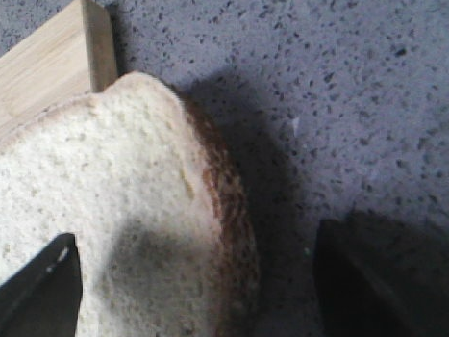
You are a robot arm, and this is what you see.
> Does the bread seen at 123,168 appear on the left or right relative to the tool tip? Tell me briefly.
Relative to the gripper, the bread seen at 123,168 is on the left.
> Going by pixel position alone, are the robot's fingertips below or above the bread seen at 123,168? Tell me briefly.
In the 2D image, the robot's fingertips are below the bread seen at 123,168.
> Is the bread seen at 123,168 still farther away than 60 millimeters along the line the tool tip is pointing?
no
